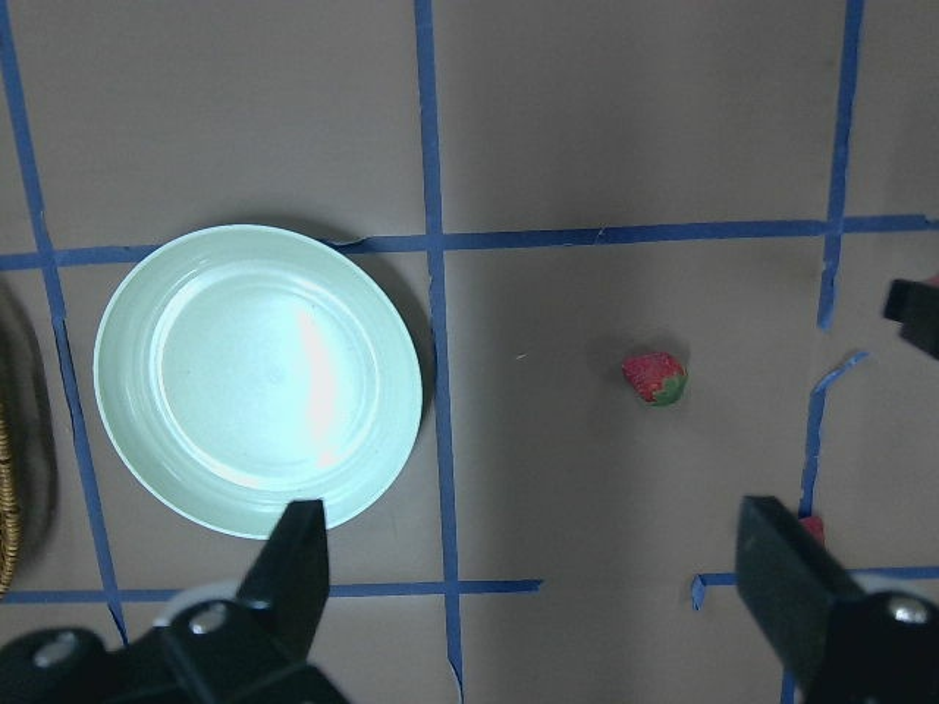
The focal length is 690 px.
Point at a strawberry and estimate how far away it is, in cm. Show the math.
Position in the image: (656, 374)
Opposite edges: (640, 355), (676, 399)
Apparent span = √((676 − 640)² + (399 − 355)²) = 57 px
Real span ≈ 3.4 cm
Distance from the camera = focal length × real span / apparent span = 690 × 3.4 / 57 = 41.2 cm
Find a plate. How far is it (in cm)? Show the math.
Position in the image: (258, 374)
Opposite edges: (99, 404), (416, 355)
Apparent span = √((416 − 99)² + (404 − 355)²) = 321 px
Real span ≈ 19.6 cm
Distance from the camera = focal length × real span / apparent span = 690 × 19.6 / 321 = 42.1 cm
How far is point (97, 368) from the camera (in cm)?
40.8
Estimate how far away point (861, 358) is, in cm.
42.4
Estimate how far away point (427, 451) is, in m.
0.44
